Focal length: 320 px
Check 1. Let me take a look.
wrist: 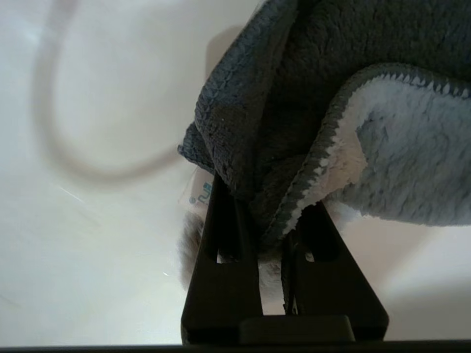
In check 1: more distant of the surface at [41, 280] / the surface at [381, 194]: the surface at [41, 280]
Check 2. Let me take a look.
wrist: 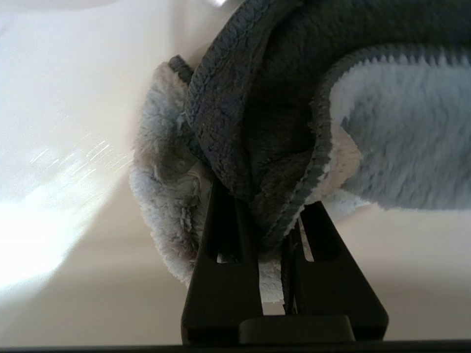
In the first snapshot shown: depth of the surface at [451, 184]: 11.5 centimetres
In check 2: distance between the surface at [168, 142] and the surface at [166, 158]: 0.7 centimetres
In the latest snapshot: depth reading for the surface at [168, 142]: 13.4 centimetres
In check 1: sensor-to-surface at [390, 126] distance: 11.2 centimetres
